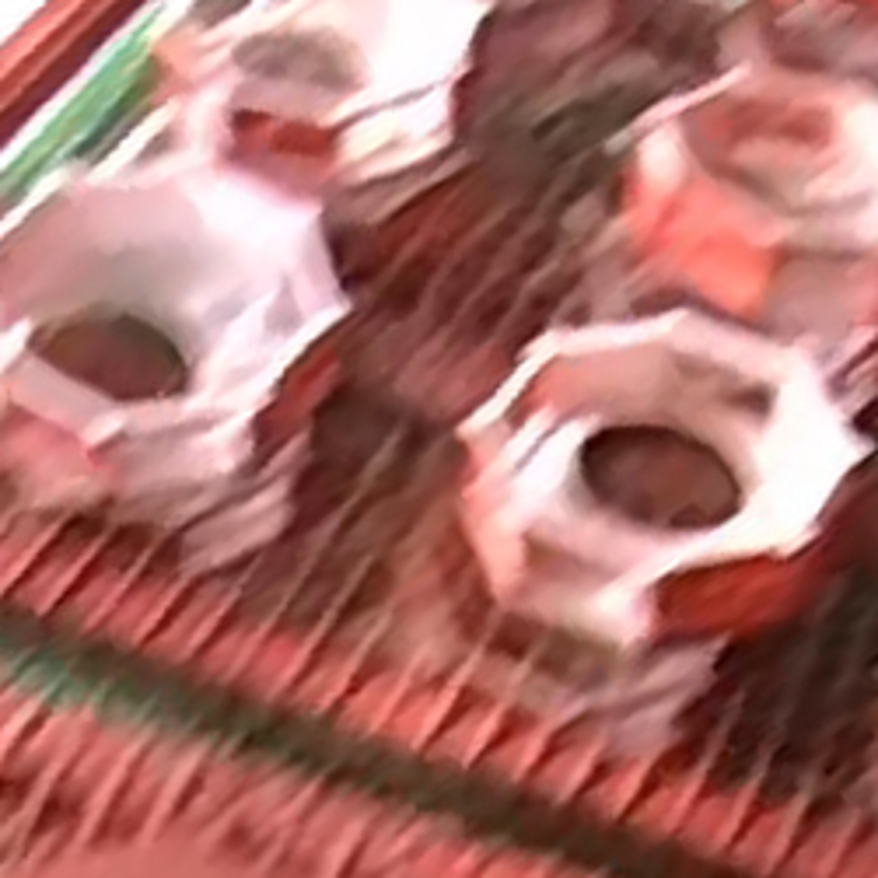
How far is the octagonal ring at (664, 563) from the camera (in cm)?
77.2
